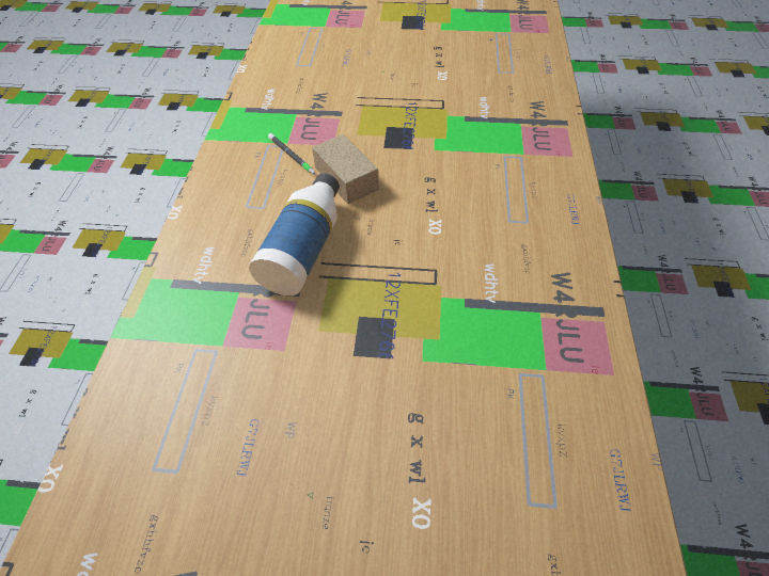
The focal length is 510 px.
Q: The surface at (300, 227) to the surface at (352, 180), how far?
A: 11cm.
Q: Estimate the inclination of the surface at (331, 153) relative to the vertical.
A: 90°.
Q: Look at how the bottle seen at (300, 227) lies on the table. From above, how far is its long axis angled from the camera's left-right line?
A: 72°.
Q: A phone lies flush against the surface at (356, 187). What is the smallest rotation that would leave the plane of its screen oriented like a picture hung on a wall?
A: 0°.
